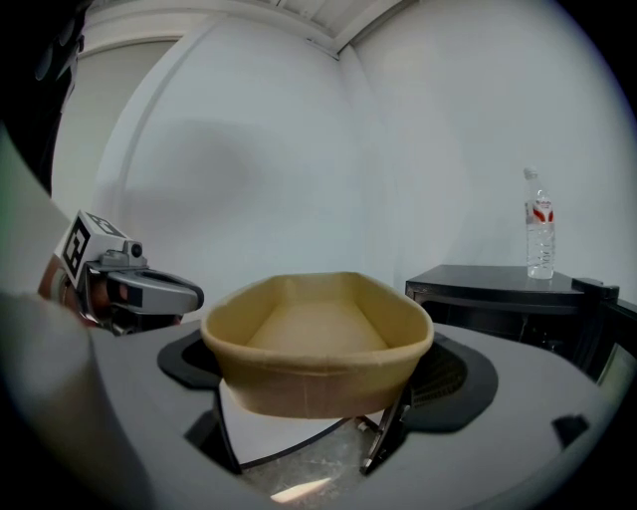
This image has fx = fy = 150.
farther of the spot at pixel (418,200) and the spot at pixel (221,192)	The spot at pixel (418,200)
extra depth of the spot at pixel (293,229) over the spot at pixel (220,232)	5 inches
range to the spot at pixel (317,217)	22 inches
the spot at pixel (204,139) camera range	13 inches
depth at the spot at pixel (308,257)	21 inches
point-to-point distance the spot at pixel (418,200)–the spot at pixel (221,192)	28 inches
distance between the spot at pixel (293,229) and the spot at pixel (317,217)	4 inches
